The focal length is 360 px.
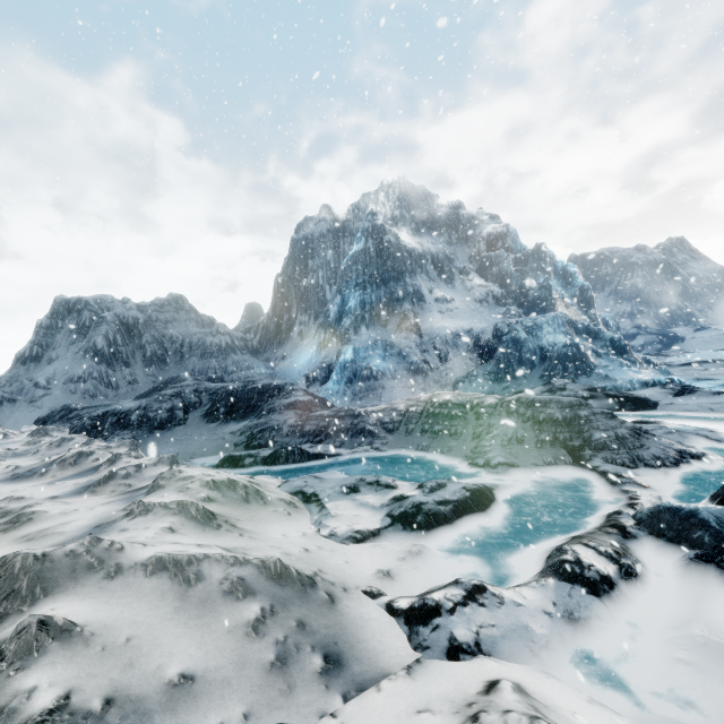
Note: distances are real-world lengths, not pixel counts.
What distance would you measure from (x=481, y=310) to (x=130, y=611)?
36.8 metres

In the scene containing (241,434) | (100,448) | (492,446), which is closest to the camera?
(492,446)

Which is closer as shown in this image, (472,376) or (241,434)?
(241,434)

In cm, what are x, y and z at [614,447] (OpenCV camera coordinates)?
(639, 216, 915)

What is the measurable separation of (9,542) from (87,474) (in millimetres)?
4648

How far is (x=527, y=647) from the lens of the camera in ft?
12.6

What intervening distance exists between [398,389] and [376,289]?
15879mm

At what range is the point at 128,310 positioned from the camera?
3294 centimetres

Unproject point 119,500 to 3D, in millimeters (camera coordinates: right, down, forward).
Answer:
(-4870, 2781, 7266)

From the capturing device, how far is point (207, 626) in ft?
11.6

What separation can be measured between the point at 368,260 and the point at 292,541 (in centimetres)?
3455

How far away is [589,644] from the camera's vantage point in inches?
156

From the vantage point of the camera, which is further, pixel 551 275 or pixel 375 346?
pixel 551 275

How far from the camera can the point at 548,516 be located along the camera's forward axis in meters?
7.23

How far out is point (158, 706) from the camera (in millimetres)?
2779

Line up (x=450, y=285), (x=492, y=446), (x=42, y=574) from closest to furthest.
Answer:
(x=42, y=574) < (x=492, y=446) < (x=450, y=285)

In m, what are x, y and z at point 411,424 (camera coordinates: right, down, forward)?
(1.85, 2.36, 13.59)

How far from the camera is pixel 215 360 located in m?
32.8

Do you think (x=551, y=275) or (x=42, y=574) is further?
(x=551, y=275)

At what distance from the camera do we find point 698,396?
50.1 ft

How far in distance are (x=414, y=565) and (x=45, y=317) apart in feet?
127

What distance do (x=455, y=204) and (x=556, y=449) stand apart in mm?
48725

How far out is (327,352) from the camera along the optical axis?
35.5m
